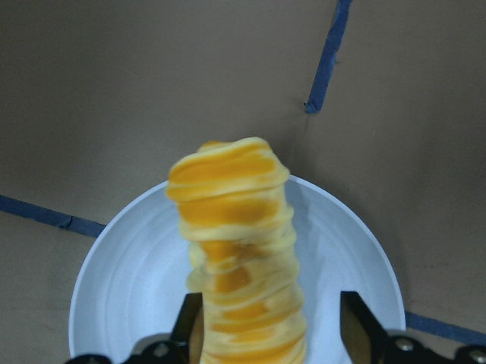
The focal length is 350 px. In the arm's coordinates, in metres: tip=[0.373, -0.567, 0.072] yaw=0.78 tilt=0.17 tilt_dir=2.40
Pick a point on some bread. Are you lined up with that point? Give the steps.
Bread: at (239, 249)
Going straight down, the gripper lands at: (268, 300)
Gap right in the picture ~ -0.014 m
Gap up in the picture ~ 0.025 m
Picture right, in the arm's axes = (cos(yaw), sin(yaw)) = (cos(0.78), sin(0.78)) = (0.711, 0.703)
Picture up, in the arm's axes = (-sin(yaw), cos(yaw)) = (-0.703, 0.711)
Move = gap right * picture right + gap up * picture up = -0.014 * (0.711, 0.703) + 0.025 * (-0.703, 0.711) = (-0.028, 0.008) m
New position = tip + move = (0.373, -0.567) + (-0.028, 0.008) = (0.345, -0.559) m
Length of the move = sqrt((-0.028)**2 + 0.008**2) = 0.029 m
Lined up (within 0.02 m)? 0.029 >= 0.02, so no
